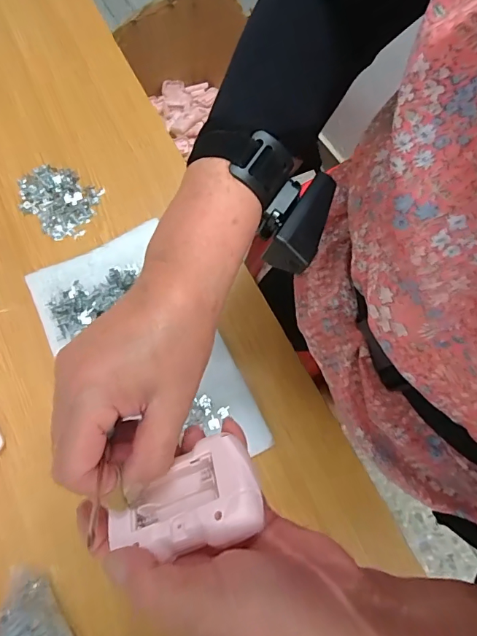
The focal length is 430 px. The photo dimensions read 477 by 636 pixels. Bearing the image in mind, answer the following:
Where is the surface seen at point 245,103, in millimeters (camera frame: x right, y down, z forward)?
(3, -138, 258)

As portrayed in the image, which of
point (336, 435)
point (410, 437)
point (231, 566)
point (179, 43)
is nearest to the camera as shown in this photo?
point (231, 566)

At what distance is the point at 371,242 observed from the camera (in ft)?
0.830

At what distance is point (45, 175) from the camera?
1.845 ft

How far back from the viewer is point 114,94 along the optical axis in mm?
685

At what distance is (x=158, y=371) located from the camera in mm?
225

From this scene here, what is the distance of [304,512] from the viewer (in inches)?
18.89

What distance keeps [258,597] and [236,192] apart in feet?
0.634

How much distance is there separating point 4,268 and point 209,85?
1176mm

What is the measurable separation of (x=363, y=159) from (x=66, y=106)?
0.595 meters

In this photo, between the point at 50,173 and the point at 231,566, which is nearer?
the point at 231,566

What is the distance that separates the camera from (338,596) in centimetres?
21.1

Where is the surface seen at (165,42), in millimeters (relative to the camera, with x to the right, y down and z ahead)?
(-222, -830, 1161)

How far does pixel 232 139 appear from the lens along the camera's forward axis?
251mm

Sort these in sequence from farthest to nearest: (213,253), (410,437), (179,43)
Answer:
(179,43) > (410,437) > (213,253)

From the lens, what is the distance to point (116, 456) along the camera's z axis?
0.255 m

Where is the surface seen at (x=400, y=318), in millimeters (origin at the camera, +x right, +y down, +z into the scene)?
(89, -3, 258)

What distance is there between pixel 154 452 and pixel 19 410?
0.352 metres

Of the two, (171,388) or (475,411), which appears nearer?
(171,388)

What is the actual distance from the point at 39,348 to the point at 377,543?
16.62 inches

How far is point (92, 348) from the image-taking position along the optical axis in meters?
0.217

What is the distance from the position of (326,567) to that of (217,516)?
0.180 feet

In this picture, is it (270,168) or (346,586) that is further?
(270,168)
